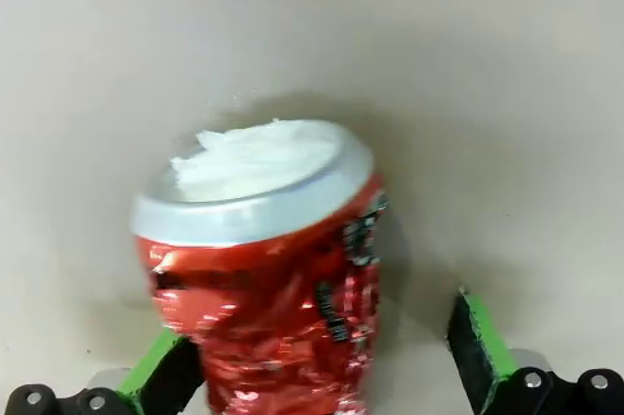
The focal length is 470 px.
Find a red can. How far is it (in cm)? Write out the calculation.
Pixel: (265, 276)
Opposite edges: (184, 334), (377, 276)
Span in the image = √((377 - 184)² + (334 - 276)²) = 202 px
True span ≈ 4.4 cm
Distance = focal length × true span / span in the image = 470 × 4.4 / 202 = 10.2 cm
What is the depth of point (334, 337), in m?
0.099
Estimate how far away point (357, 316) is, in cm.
10.1
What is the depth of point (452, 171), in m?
0.127
